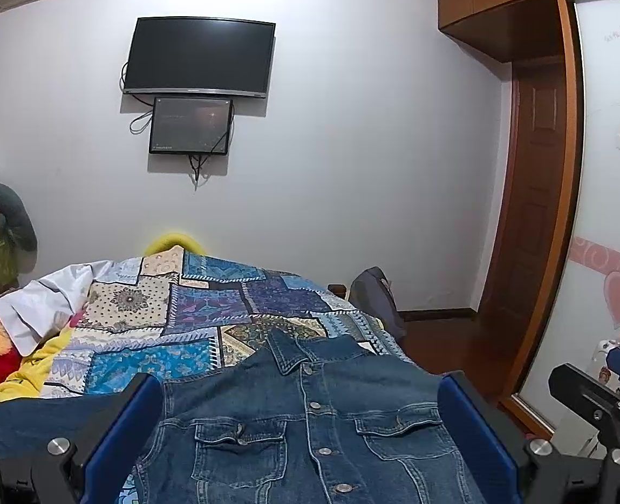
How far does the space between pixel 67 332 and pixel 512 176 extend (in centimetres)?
258.3

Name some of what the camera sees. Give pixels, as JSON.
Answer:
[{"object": "bed", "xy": [213, 307]}, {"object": "yellow cloth", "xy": [24, 372]}, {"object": "denim jacket", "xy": [315, 474]}]

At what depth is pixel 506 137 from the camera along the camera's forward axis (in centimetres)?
205.7

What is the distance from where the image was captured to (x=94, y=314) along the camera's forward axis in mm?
685

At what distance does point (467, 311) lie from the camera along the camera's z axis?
2.391m

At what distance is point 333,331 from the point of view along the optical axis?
2.470ft

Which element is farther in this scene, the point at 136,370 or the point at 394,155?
the point at 394,155

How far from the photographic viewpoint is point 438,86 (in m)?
1.873

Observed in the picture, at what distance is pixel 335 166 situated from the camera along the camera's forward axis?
1.820 m

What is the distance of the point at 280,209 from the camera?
1798 millimetres

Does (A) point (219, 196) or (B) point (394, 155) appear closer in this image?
(A) point (219, 196)

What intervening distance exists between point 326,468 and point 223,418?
19.3 cm

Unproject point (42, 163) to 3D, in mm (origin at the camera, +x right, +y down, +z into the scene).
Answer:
(-1432, -524, 1319)

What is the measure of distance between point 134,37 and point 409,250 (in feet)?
6.773

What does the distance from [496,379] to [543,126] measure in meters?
1.674

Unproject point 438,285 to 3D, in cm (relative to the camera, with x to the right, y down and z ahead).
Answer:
(92.8, 23.0, 226.2)

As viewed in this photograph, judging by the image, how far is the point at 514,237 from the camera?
201.4 cm

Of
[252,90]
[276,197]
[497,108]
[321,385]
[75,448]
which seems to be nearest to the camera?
[75,448]
